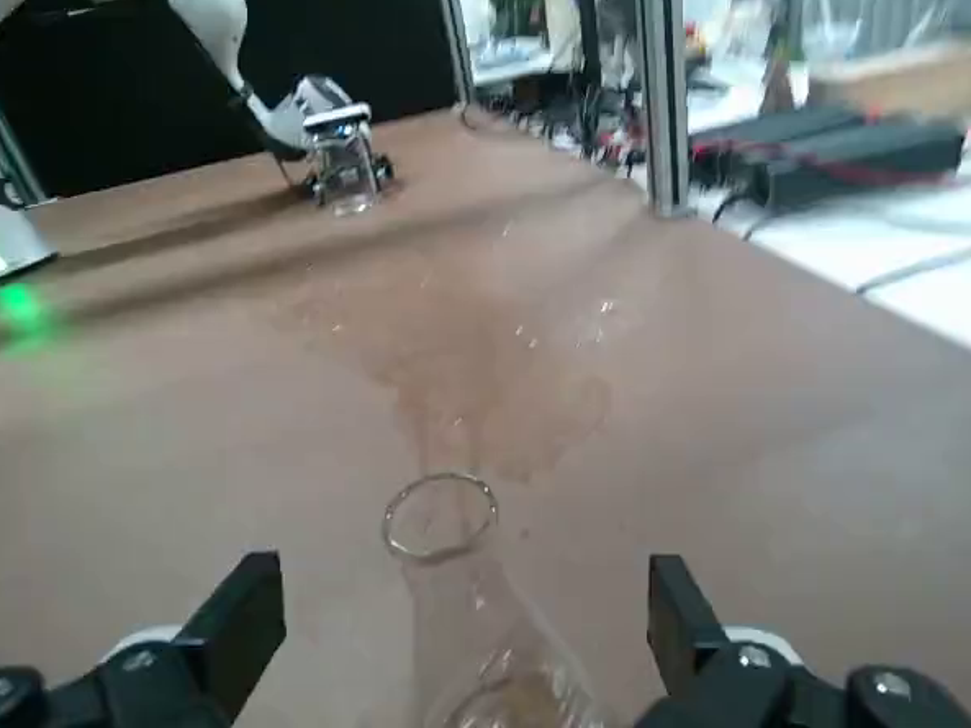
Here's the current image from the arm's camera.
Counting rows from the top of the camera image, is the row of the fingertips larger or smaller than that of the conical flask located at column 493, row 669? smaller
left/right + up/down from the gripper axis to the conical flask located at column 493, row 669 0.3 cm to the right, 11.9 cm down
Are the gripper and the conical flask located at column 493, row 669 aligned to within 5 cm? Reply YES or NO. NO
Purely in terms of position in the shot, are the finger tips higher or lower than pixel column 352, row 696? higher
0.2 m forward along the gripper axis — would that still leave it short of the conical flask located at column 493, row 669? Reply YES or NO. NO
